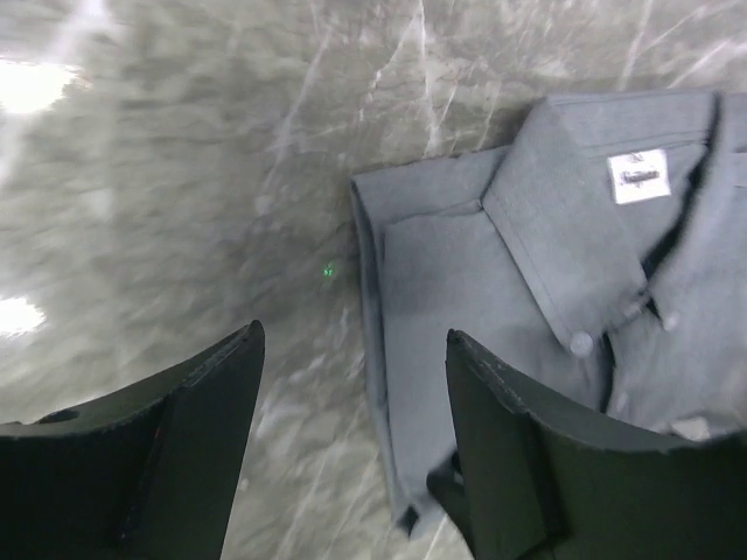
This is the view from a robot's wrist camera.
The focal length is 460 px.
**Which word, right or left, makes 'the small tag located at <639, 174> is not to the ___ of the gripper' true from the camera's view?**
Left.

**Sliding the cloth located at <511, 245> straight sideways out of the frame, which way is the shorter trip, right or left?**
Right.

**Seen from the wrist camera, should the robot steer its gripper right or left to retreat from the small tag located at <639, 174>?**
Left.

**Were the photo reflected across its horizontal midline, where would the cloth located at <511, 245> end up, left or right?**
Right.

